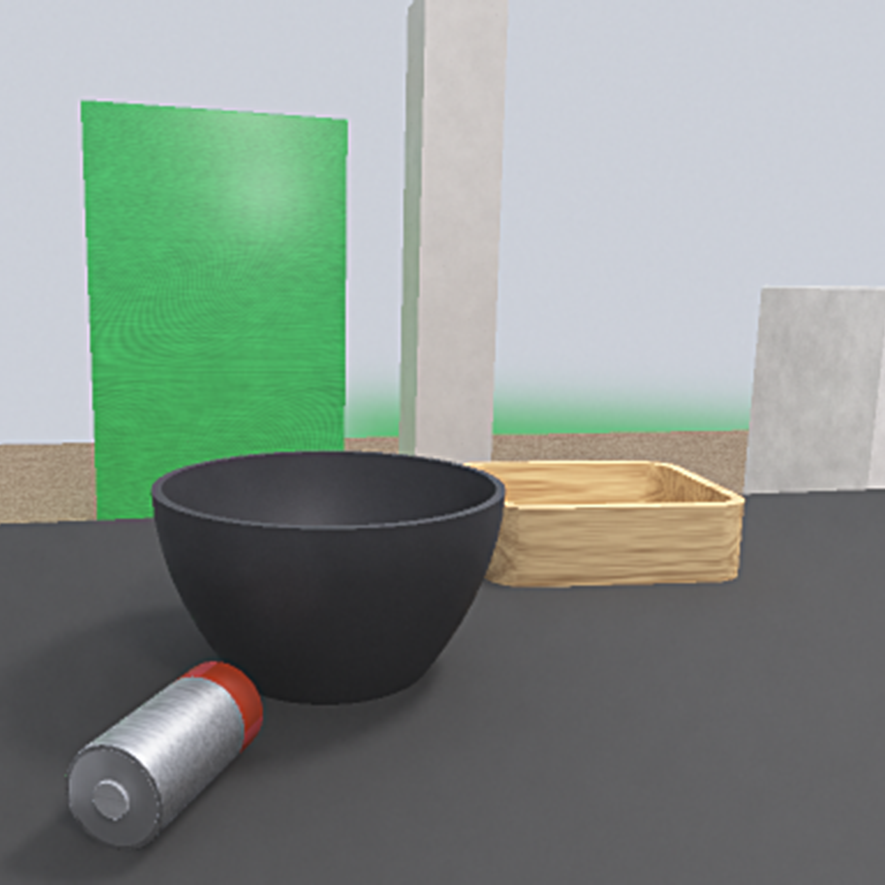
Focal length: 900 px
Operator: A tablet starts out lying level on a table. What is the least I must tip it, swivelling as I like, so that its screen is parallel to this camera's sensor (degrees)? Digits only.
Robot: 80
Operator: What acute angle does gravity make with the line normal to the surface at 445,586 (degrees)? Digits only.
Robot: 74
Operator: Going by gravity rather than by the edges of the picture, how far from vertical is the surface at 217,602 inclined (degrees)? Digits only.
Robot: 19
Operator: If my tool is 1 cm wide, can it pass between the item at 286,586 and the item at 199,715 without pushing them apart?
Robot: Yes.
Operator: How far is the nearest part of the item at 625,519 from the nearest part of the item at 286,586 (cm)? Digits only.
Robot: 7
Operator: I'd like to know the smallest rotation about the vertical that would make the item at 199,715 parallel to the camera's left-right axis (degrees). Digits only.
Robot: 74
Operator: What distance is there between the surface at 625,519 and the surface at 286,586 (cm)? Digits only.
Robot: 24
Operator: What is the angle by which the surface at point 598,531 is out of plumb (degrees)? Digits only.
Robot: 0
